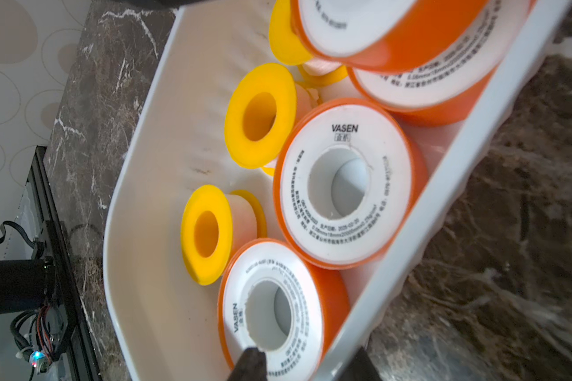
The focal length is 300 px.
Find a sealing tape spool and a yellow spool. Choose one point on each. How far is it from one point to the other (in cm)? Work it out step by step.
Sealing tape spool: at (352, 173), depth ≈ 14.7 cm
Yellow spool: at (221, 219), depth ≈ 17.7 cm
Offset across the image ≈ 7.6 cm
Depth offset = 17.7 - 14.7 = 3.0 cm
Distance = √(offset across the image² + depth offset²) = √(7.6² + 3.0²) = 8.2 cm
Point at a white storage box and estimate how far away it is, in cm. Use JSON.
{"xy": [162, 309], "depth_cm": 17.8}
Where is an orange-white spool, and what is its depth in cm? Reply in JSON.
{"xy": [384, 27], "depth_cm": 8.1}
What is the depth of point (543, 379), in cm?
10.5
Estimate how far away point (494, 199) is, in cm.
12.0
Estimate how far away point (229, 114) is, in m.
0.186
